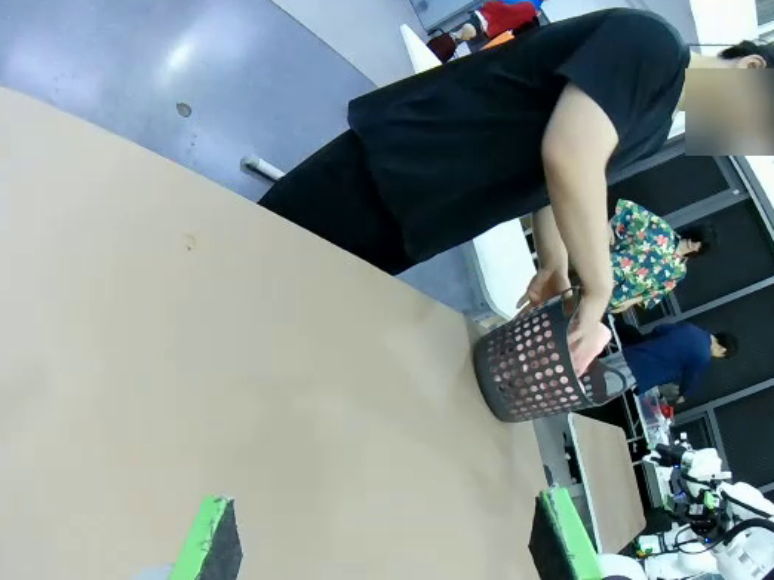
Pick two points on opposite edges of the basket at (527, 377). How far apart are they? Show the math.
Physical size ≈ 20.4 cm
Edges: (519, 318), (567, 411)
Size in pixels = √((567 - 519)² + (411 - 318)²) = 105 px
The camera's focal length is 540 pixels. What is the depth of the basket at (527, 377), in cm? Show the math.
Distance from the camera = focal length · physical size / size in pixels = 540 · 20.4 / 105 = 104.9 cm
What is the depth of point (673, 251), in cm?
286.5
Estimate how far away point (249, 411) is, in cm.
52.7
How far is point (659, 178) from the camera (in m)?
3.64
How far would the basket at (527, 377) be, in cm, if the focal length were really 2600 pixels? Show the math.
Distance from the camera = focal length · physical size / size in pixels = 2600 · 20.4 / 105 = 505.1 cm
